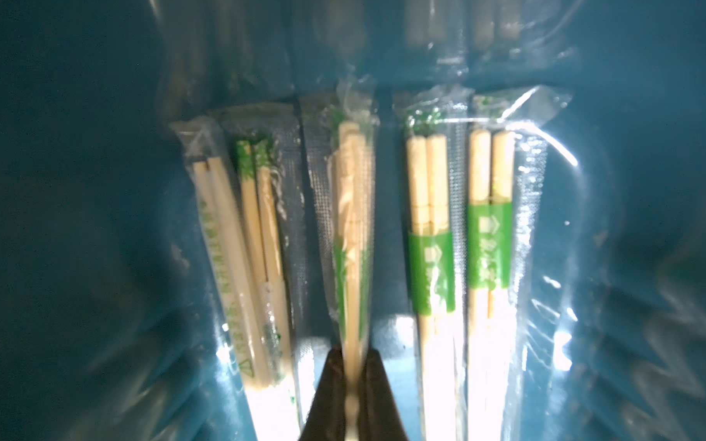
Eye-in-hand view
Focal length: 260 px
Judging by eye, the surface at column 397, row 352 is 9 centimetres from the camera.
Seen from the camera, the surface at column 170, row 79 lies at a depth of 7 centimetres.
The surface at column 412, row 287 lies at roughly 8 centimetres from the camera.
From where the picture was taken, the surface at column 634, row 21 is about 6 centimetres away.
The depth of the surface at column 200, row 31 is 7 centimetres.
Going straight from the surface at column 412, row 287 to the surface at column 170, row 79 covers 9 centimetres.
The camera sees the surface at column 498, row 88 at a depth of 7 centimetres.
